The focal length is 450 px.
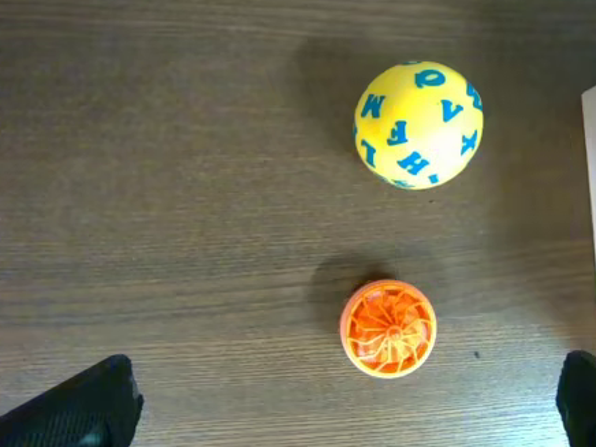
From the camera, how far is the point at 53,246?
0.261m

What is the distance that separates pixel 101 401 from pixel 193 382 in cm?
17.7

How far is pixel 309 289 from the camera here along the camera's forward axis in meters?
0.258

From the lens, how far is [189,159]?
26.3cm

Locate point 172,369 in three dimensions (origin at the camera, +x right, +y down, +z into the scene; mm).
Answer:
(-68, 81, 256)

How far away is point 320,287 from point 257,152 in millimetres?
87

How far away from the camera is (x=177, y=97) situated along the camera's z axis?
26.6 cm

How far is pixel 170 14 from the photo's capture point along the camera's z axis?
269 mm

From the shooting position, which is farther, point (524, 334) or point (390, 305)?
point (524, 334)

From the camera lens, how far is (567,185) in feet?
0.852

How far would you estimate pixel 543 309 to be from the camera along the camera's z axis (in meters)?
0.255

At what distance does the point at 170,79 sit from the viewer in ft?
0.874

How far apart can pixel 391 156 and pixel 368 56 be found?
8.9cm

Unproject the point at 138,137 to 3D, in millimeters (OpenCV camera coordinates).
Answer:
(-89, -49, 264)

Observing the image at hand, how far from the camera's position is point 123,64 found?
267 millimetres

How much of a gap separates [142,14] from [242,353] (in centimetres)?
20.4

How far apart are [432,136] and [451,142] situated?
1.0 cm

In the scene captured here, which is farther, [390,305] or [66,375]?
[66,375]

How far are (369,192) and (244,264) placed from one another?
0.084 m

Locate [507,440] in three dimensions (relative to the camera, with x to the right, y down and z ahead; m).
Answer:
(0.125, 0.130, 0.250)
